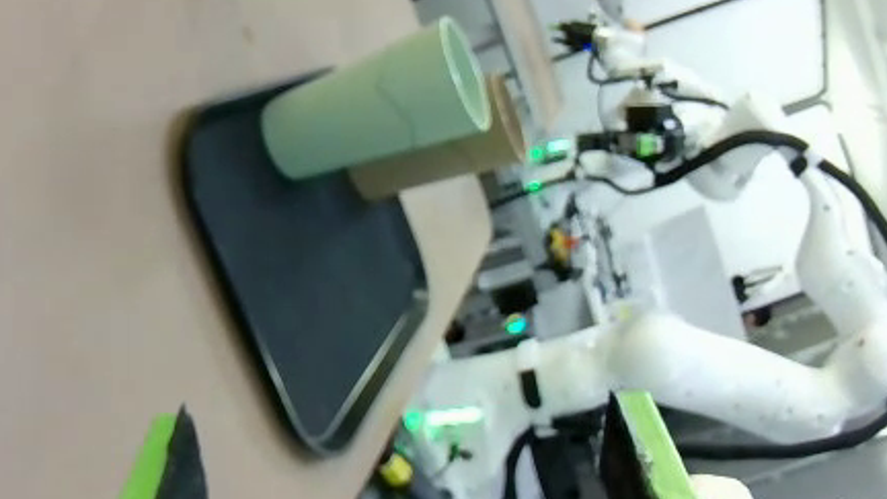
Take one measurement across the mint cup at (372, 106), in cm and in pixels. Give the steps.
Physical span ~ 7.0 cm
Opposite edges: (353, 65), (394, 152)
Span in pixels = sqrt((394 - 353)**2 + (152 - 65)**2) = 96 px
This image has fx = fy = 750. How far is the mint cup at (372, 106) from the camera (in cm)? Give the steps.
Distance from the camera = focal length * physical span / span in pixels = 750 * 7.0 / 96 = 54.7 cm
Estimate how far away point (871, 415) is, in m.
0.781
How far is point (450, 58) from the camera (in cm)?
50.6
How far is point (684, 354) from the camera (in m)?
0.862
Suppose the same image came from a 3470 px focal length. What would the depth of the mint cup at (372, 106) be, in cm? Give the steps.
Distance from the camera = focal length * physical span / span in pixels = 3470 * 7.0 / 96 = 253.0 cm
